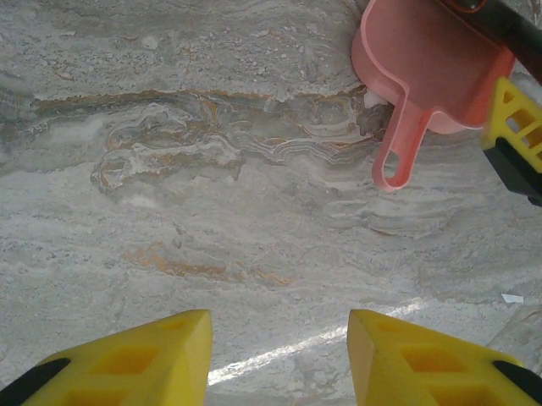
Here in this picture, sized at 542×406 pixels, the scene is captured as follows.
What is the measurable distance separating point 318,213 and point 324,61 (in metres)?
0.123

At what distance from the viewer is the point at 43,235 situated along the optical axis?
0.220 m

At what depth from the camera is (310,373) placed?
254 millimetres

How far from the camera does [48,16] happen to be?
0.736 feet

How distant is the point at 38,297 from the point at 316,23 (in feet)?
0.939

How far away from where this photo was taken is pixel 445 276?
0.933 feet

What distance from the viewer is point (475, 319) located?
0.289 metres

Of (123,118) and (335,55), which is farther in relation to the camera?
(335,55)

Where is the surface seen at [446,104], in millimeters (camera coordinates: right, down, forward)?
(135, -78, 260)

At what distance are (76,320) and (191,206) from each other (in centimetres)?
10.8

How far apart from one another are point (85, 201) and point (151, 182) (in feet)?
0.147

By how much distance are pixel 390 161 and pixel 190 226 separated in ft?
0.556

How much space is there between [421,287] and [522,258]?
4.31 inches

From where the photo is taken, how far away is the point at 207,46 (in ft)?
0.812

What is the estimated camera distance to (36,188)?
22.0 centimetres

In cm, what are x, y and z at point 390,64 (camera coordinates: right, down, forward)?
(8.9, -10.7, 25.5)

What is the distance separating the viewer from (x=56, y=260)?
221 millimetres

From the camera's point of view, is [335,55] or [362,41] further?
[335,55]

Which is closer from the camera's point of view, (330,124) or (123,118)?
(123,118)

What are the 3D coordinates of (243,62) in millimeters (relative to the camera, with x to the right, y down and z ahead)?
(-24, -108, 253)

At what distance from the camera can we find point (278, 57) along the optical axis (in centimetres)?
25.9
